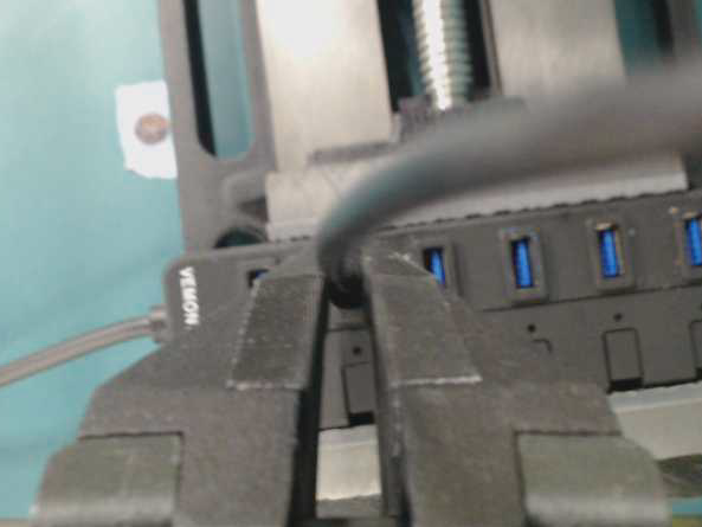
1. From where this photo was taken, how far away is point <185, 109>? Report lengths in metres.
0.232
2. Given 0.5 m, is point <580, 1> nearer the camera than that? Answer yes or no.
Yes
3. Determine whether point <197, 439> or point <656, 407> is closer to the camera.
point <197, 439>
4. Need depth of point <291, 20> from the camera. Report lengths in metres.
0.212
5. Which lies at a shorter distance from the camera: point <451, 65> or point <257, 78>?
point <451, 65>
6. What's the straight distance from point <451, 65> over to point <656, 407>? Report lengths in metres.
0.097
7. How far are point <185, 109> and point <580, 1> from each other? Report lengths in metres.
0.117
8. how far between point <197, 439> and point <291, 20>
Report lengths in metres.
0.154
